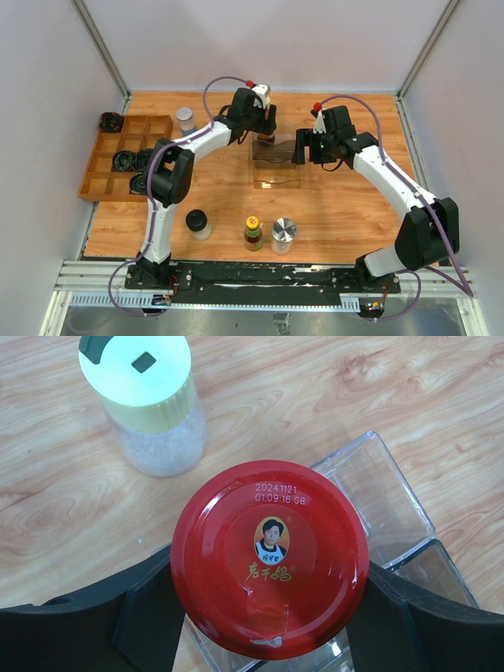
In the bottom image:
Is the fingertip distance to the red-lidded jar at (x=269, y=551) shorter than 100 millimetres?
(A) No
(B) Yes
(B)
